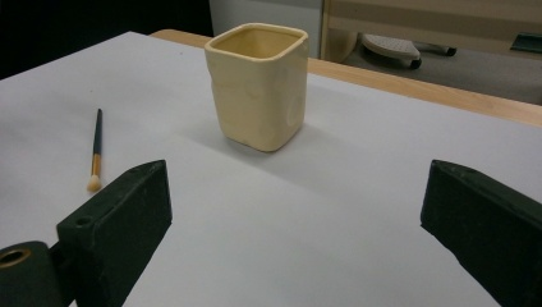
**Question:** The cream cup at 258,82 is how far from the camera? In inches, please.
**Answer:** 9.4 in

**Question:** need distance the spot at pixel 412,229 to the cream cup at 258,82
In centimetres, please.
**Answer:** 17.8 cm

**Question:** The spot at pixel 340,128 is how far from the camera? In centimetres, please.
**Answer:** 33.2 cm

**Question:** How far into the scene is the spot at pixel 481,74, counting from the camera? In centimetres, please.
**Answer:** 159.2 cm

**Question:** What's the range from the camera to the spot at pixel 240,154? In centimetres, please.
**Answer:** 30.6 cm

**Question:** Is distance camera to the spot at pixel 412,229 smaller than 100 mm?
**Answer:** no

